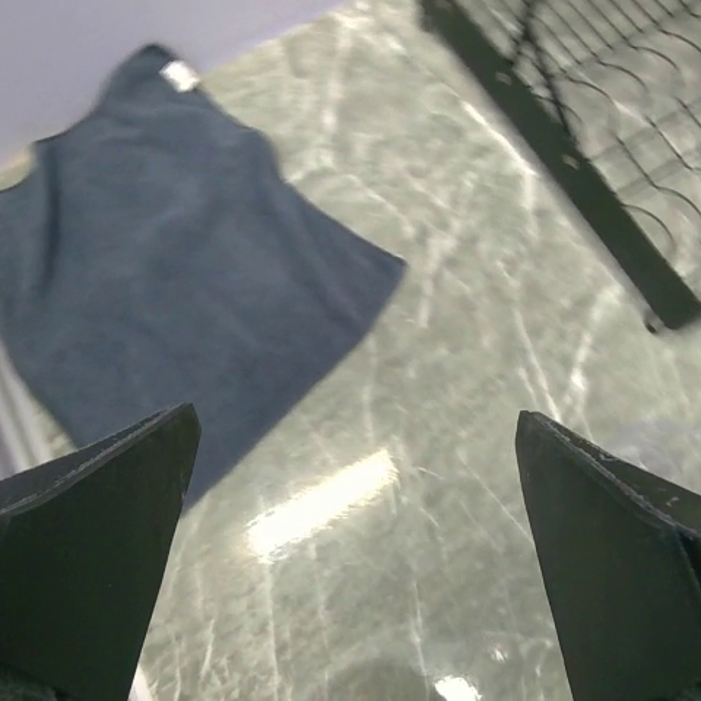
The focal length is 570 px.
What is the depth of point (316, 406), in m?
0.46
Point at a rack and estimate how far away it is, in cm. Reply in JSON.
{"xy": [687, 120], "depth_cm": 52.0}
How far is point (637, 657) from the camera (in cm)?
8.0
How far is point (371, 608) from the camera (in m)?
0.41
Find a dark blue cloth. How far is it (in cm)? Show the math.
Location: (154, 273)
Opposite edges: (41, 399), (276, 164)
Apparent size = √((276 − 41)² + (399 − 164)²) = 332 px
Physical size ≈ 27.8 cm
Distance = focal length × physical size ÷ apparent size = 570 × 27.8 ÷ 332 = 47.7 cm
